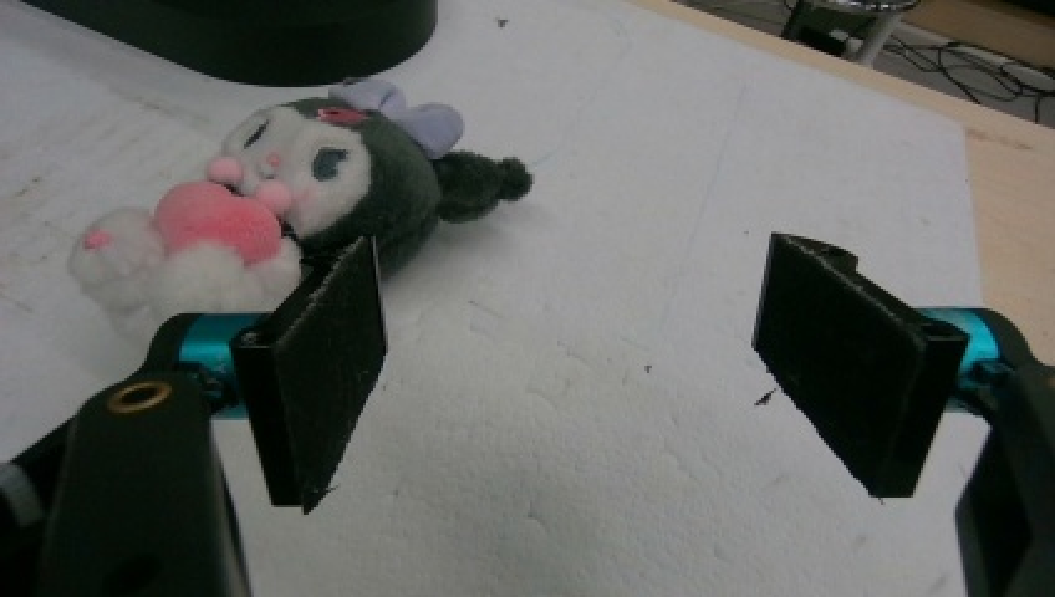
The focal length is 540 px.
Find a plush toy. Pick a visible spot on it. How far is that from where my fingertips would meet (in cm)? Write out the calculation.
Where the fingertips would meet: pixel (569, 329), depth ≈ 11.2 cm
Plush toy: pixel (334, 170), depth ≈ 15.3 cm
Ahead = object depth - fingertip depth = 15.3 - 11.2 = 4.1 cm
Right of the fingertips ≈ -6.3 cm
Down from the fingertips ≈ -4.3 cm
Total distance = √(ahead² + right² + down²) = √(4.1² + (-6.3)² + (-4.3)²) = 8.7 cm
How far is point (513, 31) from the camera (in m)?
0.312
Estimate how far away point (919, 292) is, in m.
0.223
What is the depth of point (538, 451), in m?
0.162
